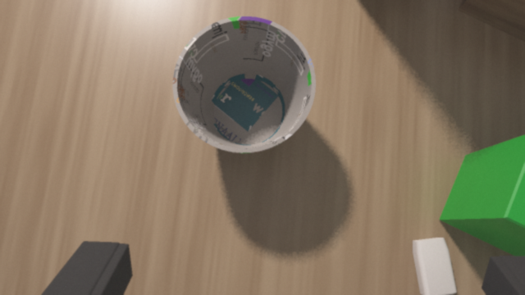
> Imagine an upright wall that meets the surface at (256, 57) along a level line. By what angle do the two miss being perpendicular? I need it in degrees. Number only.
76
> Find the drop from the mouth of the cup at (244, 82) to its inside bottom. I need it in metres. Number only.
0.048
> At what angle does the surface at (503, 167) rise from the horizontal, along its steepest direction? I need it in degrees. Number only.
90
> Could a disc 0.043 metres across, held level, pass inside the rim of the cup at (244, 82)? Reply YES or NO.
YES
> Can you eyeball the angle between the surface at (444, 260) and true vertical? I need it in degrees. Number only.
88
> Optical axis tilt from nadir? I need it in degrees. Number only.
11
